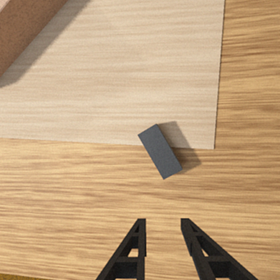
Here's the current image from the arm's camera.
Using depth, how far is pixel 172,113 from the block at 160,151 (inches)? The distance is about 1.9 in.
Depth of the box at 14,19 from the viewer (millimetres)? Close to 207 mm.
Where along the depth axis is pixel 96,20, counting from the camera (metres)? 0.227 m, roughly.
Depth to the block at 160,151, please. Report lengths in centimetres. Around 20.3 cm.
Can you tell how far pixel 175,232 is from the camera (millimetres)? Around 226 mm.
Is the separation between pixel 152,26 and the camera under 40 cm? yes
